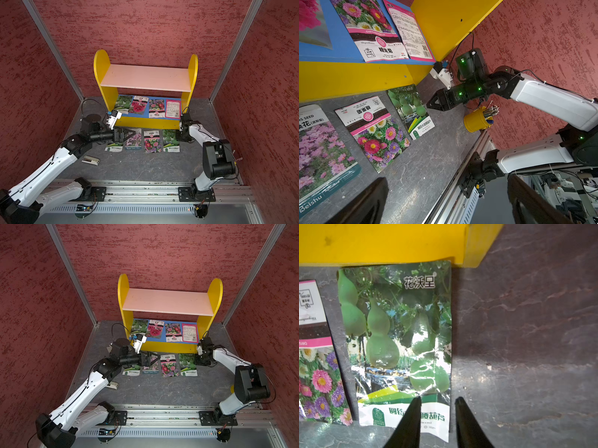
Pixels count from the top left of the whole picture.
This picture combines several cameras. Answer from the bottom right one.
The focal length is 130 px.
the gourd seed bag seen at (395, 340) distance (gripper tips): 72mm
